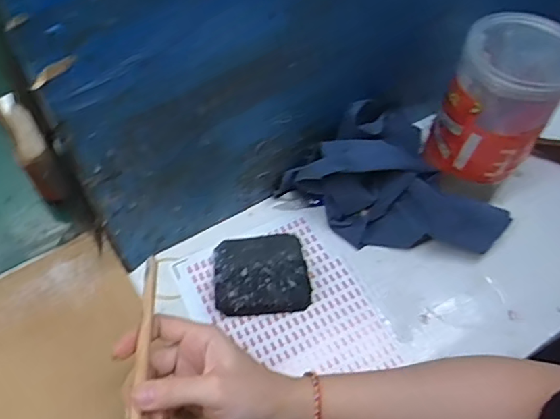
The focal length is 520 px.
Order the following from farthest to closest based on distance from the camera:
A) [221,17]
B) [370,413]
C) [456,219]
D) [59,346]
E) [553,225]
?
[553,225] → [456,219] → [59,346] → [370,413] → [221,17]

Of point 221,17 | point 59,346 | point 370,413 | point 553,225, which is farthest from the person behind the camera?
point 553,225

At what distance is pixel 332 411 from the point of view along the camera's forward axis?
37.2 cm

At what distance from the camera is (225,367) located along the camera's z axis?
0.351 m

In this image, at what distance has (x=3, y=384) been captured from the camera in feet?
1.304

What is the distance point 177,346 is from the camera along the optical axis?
0.375 meters

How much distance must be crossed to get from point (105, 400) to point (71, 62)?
0.259m

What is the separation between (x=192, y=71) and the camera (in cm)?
33.9

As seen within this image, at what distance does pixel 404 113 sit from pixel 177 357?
30.0 centimetres

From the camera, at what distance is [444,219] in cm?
47.6

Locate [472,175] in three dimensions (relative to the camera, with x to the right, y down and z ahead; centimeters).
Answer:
(16.9, -2.9, 47.2)

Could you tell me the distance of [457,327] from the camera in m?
0.461

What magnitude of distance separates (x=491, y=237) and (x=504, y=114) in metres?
0.117

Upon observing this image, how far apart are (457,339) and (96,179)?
32.6 centimetres

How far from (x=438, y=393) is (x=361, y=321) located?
9.4 centimetres

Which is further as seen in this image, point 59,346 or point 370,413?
point 59,346

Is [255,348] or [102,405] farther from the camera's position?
[255,348]

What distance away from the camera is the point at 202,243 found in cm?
49.3

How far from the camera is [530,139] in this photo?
1.430 ft

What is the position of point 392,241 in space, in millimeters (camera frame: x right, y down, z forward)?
(104, 30, 491)

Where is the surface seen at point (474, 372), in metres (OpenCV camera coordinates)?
(0.143, 0.120, 0.388)

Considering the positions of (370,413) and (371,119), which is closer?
(370,413)

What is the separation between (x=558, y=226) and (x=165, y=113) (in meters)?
0.411
